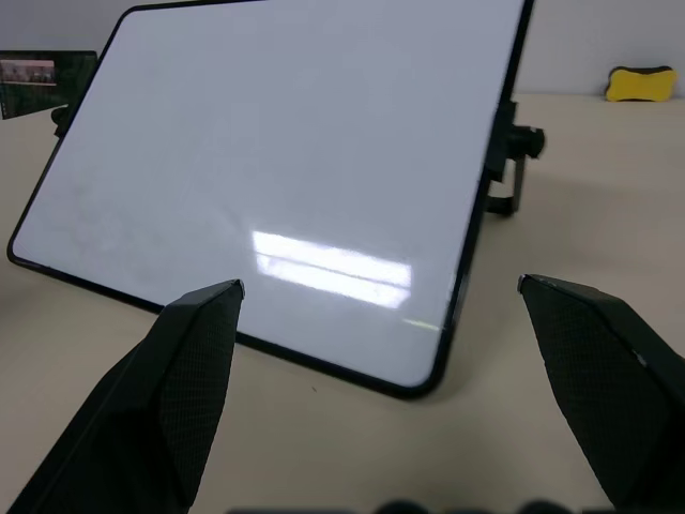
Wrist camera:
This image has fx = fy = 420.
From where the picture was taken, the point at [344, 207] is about 204 millimetres away.
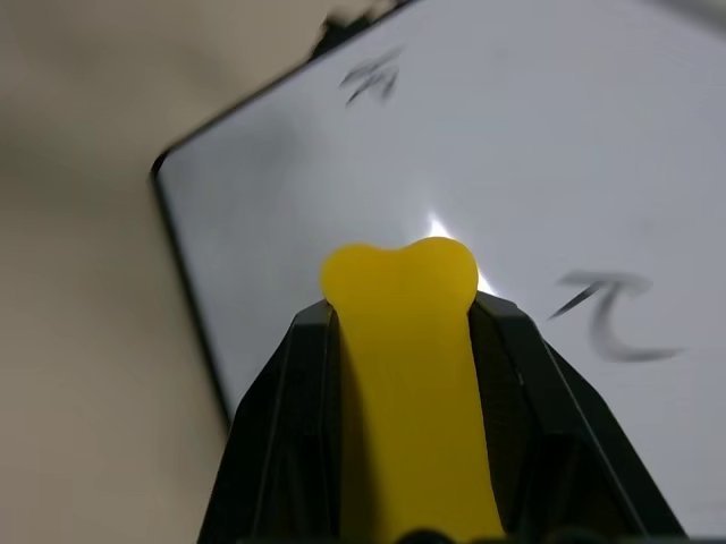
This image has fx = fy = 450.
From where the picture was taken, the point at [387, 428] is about 83 millimetres away.
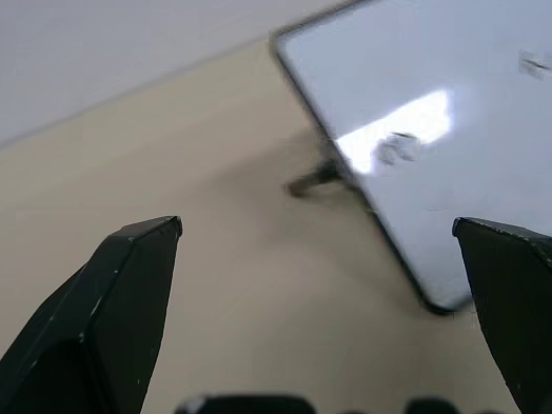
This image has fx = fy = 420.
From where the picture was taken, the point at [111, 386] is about 65 millimetres away.
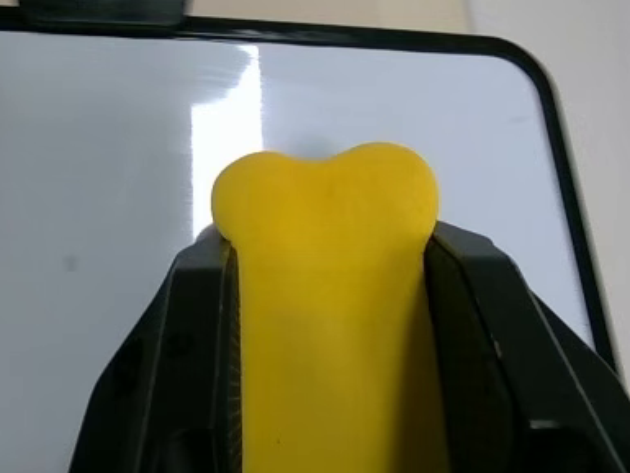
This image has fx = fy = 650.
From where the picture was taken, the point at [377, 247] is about 92 millimetres away.
